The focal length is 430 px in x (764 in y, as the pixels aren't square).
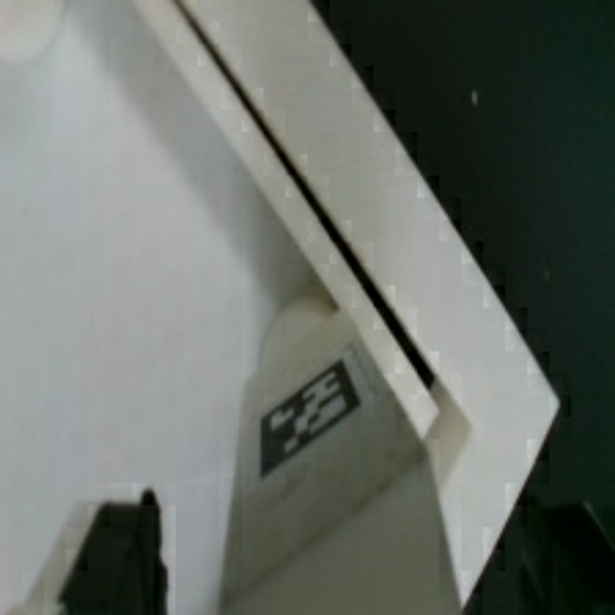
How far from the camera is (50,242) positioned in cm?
13.5

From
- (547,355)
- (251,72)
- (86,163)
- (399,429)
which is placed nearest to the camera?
(399,429)

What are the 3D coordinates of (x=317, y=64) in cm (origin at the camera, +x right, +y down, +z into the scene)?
(0.1, -3.4, 11.0)

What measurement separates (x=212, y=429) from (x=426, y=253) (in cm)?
7.7

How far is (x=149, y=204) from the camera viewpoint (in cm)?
13.6

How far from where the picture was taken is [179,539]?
0.485ft

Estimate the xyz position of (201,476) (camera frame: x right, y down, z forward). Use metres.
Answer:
(-0.037, 0.033, 0.147)

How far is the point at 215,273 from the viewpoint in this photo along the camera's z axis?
14.0cm

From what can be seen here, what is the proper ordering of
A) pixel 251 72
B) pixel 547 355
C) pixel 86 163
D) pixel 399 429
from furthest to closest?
pixel 547 355
pixel 86 163
pixel 251 72
pixel 399 429

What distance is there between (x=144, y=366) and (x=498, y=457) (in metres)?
0.110

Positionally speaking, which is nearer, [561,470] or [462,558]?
[462,558]

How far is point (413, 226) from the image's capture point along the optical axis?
116 mm

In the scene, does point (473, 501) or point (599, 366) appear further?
point (599, 366)

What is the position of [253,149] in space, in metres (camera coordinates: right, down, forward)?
(-0.015, -0.022, 0.112)

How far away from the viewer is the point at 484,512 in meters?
0.126

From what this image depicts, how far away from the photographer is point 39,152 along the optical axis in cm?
13.2

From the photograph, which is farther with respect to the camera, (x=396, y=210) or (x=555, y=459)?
(x=555, y=459)

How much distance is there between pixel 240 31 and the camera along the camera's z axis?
0.108m

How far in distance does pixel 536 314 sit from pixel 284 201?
0.097 m

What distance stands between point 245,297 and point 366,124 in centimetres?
5.3

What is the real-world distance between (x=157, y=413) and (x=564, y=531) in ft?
0.382

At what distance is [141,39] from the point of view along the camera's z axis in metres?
0.132

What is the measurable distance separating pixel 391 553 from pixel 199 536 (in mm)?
105
